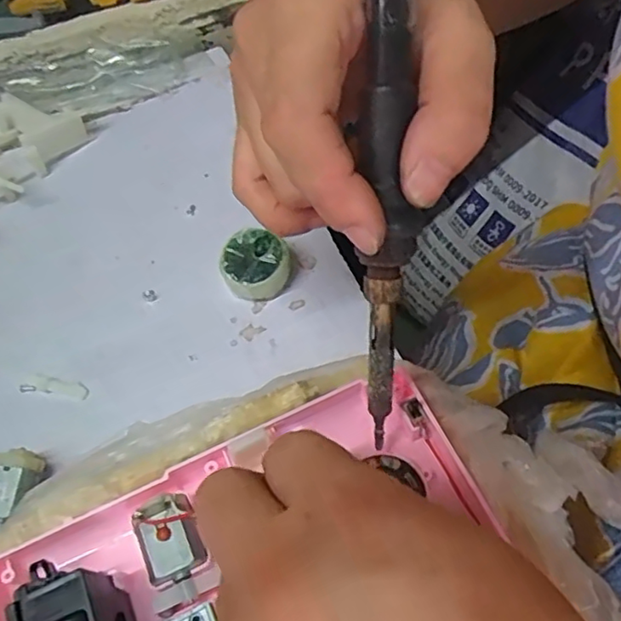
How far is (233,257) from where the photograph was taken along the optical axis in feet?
0.965

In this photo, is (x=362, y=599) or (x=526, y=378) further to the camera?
(x=526, y=378)

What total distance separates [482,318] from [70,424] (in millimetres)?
232

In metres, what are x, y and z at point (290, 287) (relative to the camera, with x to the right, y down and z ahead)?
(-0.010, -0.011, 0.301)

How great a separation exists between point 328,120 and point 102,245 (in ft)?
0.642

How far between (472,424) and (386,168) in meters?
0.101

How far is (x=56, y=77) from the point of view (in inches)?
14.98

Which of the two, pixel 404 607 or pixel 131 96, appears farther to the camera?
pixel 131 96

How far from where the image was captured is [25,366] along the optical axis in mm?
288

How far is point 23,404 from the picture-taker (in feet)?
0.915

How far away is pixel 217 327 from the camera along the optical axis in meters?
0.295

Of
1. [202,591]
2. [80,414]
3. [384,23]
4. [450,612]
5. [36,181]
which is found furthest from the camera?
[36,181]

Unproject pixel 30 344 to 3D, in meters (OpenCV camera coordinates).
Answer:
(-0.135, 0.017, 0.295)

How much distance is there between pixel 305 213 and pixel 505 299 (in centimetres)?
18.7

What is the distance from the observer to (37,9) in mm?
407

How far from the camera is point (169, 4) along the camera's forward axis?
0.405m

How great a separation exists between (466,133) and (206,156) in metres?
0.210

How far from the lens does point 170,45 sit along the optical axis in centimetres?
38.8

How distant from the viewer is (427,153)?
176 millimetres

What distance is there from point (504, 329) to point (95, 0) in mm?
342

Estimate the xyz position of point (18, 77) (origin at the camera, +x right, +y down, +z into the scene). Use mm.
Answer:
(-180, -143, 377)

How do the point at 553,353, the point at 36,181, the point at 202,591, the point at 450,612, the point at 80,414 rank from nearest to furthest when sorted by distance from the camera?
the point at 450,612 → the point at 202,591 → the point at 80,414 → the point at 553,353 → the point at 36,181

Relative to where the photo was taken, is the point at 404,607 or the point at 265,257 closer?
the point at 404,607
